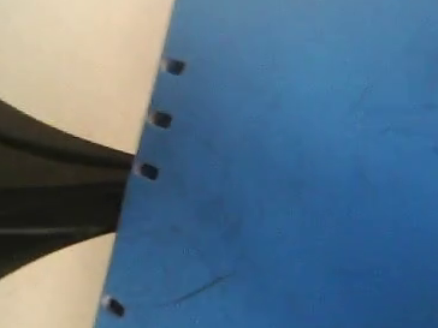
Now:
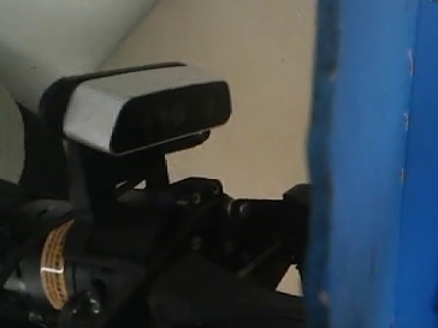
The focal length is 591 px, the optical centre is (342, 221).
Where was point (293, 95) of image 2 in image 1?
out of view
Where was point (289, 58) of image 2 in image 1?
out of view
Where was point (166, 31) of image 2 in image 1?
out of view
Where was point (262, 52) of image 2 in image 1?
out of view
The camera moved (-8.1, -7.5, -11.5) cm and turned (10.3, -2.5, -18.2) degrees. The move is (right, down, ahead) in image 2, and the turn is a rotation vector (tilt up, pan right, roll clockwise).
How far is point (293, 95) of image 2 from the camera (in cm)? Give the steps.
Same point in image 1: out of view, so can't triangulate
Depth by eye ≈ 54.9 cm
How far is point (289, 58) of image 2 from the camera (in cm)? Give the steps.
Same point in image 1: out of view, so can't triangulate
Depth by eye ≈ 57.8 cm
